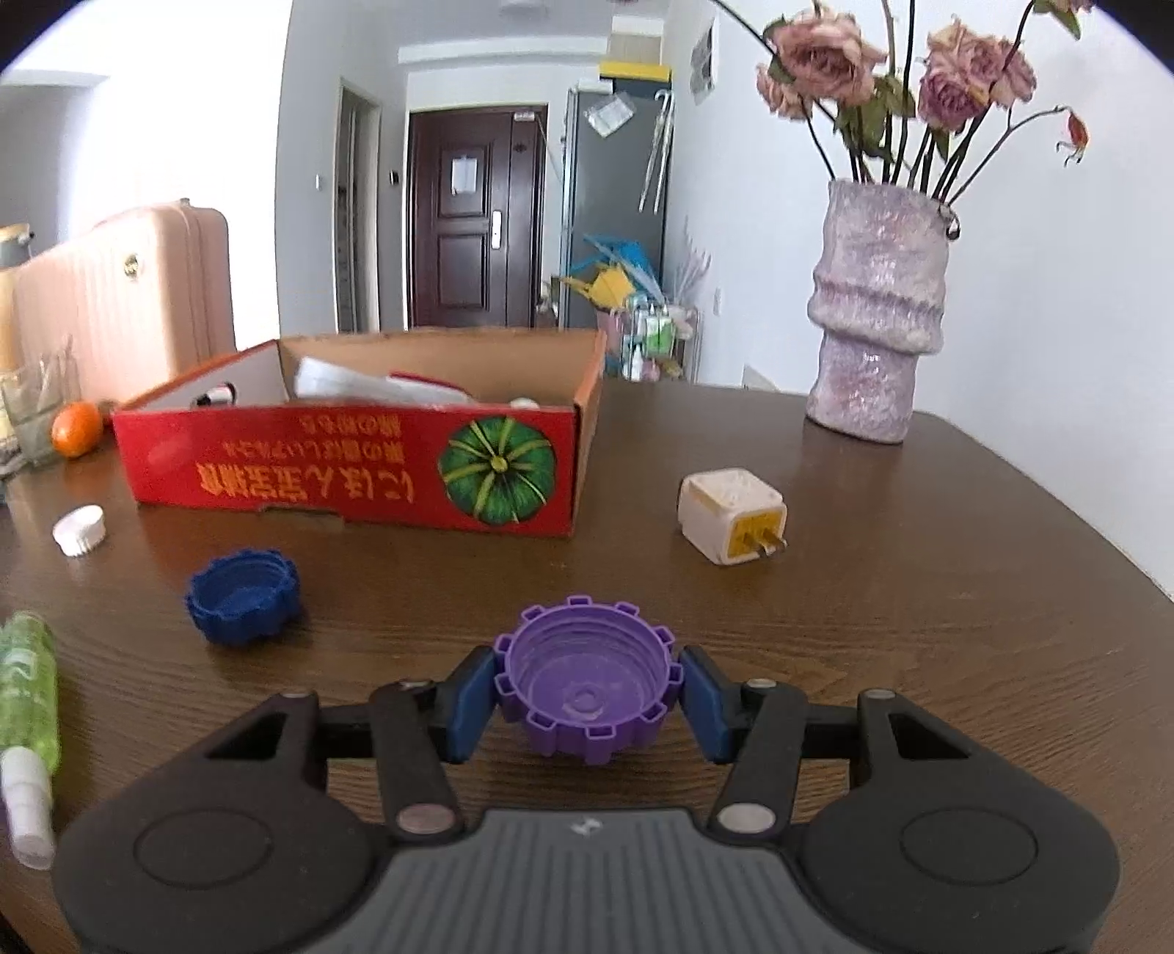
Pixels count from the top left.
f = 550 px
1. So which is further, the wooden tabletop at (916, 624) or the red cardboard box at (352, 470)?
the red cardboard box
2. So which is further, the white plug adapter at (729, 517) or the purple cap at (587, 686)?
the white plug adapter
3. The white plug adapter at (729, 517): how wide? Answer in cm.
6cm
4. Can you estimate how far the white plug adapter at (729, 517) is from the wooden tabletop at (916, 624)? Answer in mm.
108mm
